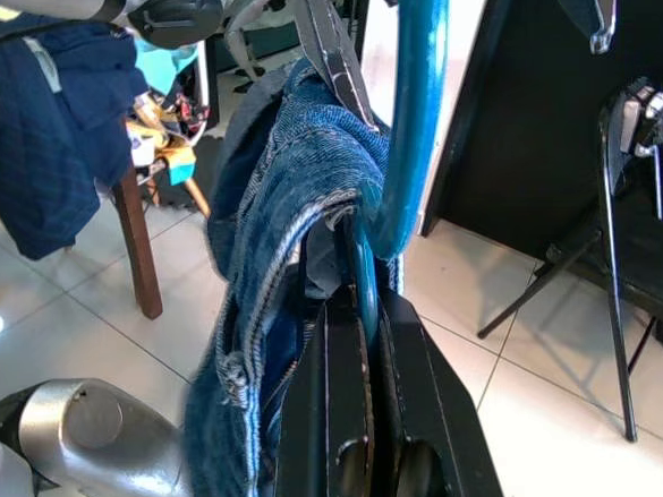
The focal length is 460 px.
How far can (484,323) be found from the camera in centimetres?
132.7

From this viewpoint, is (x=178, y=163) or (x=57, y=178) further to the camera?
(x=178, y=163)

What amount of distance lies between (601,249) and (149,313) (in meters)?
1.10

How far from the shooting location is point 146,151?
3.441ft

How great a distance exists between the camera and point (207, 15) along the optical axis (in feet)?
0.99

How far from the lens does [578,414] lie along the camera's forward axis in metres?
1.13

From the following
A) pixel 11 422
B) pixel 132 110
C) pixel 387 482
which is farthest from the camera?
pixel 132 110

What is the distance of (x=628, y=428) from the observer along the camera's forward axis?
1.07 m

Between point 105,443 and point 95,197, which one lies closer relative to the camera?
point 105,443

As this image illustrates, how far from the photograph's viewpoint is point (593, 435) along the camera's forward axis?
1093 mm

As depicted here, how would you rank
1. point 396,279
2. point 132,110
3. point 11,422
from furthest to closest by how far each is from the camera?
1. point 132,110
2. point 11,422
3. point 396,279

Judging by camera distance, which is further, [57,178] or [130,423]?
[57,178]

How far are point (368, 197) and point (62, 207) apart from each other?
2.650ft

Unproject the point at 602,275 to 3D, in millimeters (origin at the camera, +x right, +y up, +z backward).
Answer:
(575, -57, -977)

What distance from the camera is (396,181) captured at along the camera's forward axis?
0.232 feet

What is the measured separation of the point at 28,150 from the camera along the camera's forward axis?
67.9cm

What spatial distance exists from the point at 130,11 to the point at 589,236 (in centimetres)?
97.4

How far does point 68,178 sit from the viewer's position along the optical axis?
2.412ft

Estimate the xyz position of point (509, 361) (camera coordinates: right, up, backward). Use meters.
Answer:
(0.475, -0.302, -1.235)

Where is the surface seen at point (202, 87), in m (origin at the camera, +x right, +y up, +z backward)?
(-0.316, 0.393, -1.099)

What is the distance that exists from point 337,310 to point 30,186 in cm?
78.2

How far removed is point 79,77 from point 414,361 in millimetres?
862
